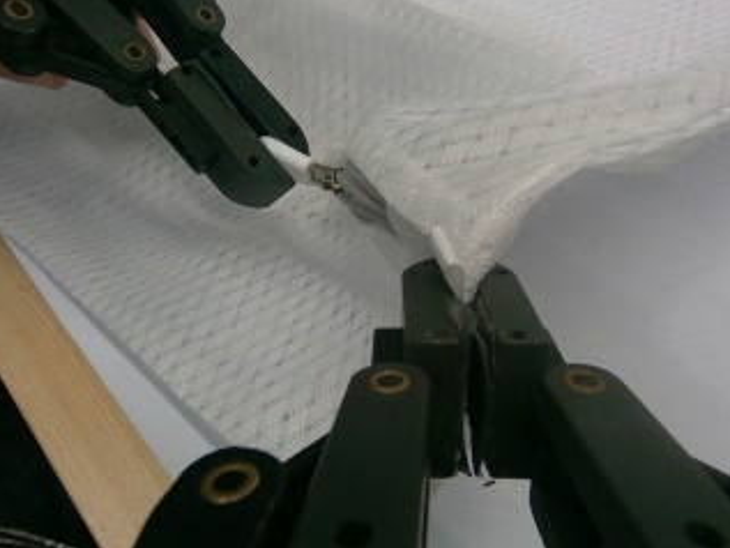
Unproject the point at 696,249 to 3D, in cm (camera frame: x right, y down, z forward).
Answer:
(11.5, -0.8, 16.3)

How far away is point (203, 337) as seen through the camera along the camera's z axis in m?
0.179

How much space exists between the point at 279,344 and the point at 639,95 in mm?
135

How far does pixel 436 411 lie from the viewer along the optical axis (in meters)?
0.077

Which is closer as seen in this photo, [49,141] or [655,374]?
[655,374]

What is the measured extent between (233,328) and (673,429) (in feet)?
0.476

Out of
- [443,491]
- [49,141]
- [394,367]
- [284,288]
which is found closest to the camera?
[394,367]

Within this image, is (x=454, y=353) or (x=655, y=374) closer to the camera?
(x=454, y=353)

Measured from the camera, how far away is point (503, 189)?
0.359 ft

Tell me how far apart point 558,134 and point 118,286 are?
163mm

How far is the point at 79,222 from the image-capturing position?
0.703ft

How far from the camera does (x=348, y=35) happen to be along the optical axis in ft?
0.706

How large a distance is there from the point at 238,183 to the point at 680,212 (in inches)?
5.93

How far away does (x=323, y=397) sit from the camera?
0.525 ft

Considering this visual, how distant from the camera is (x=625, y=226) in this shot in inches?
6.74

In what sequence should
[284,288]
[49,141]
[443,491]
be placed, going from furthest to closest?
1. [49,141]
2. [284,288]
3. [443,491]

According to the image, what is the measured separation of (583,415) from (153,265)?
0.577ft

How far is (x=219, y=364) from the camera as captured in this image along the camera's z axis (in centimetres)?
17.3

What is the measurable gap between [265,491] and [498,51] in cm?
20.4

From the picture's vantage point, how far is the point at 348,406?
2.60 inches

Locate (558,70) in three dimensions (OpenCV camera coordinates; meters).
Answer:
(0.081, -0.086, 0.203)

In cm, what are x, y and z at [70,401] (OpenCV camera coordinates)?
(-10.5, 4.6, 18.9)

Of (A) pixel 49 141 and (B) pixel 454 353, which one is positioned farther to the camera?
(A) pixel 49 141
